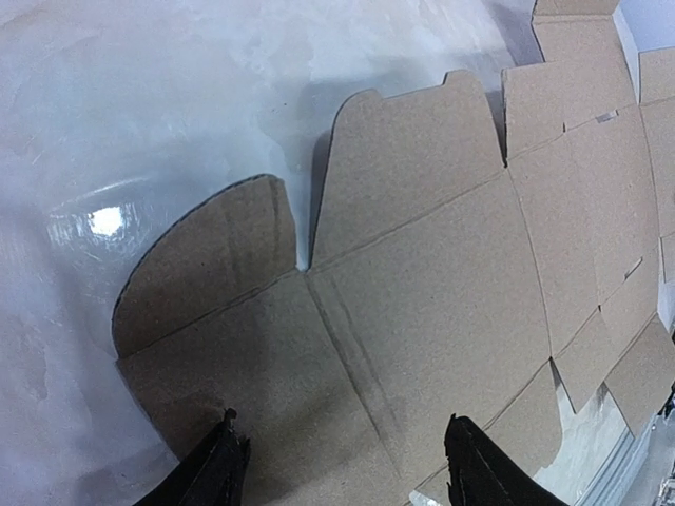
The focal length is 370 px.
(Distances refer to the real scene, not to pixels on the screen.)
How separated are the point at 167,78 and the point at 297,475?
0.420ft

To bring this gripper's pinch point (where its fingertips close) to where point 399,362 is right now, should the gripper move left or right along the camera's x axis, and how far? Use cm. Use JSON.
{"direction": "right", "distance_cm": 1.9}

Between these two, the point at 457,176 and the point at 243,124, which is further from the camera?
the point at 457,176

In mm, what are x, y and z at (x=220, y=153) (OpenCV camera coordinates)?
(-33, -28, 100)

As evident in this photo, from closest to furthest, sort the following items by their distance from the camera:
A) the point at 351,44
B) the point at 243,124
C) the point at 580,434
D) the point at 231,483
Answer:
1. the point at 231,483
2. the point at 243,124
3. the point at 351,44
4. the point at 580,434

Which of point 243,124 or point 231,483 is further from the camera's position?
point 243,124

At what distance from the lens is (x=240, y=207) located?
0.099 metres

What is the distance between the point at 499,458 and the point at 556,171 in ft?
0.494

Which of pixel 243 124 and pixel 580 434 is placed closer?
pixel 243 124

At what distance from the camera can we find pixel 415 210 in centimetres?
12.2

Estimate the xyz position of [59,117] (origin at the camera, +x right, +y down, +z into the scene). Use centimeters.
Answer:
(-7.6, -3.7, 7.7)

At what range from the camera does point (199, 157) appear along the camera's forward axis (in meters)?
0.097

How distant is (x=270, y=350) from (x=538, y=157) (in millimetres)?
148

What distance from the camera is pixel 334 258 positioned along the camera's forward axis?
4.36 inches

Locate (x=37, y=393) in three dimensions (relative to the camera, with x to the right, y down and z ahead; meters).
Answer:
(-0.080, 0.037, 0.071)

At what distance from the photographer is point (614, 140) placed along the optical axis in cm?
19.7

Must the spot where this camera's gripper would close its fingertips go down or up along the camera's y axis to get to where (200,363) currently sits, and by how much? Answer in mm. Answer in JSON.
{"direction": "up", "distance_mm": 21}

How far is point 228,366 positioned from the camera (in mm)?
96

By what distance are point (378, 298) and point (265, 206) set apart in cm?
4.6

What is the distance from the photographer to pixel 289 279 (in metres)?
0.105

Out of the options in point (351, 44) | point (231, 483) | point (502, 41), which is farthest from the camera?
point (502, 41)

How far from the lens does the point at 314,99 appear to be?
0.115 m

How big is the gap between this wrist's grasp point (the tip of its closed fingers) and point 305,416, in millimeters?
17

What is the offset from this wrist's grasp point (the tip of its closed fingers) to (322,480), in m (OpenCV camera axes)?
(-0.007, 0.024, 0.014)

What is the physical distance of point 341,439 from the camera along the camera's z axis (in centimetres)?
11.1

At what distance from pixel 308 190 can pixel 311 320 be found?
39mm

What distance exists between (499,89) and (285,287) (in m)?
0.149
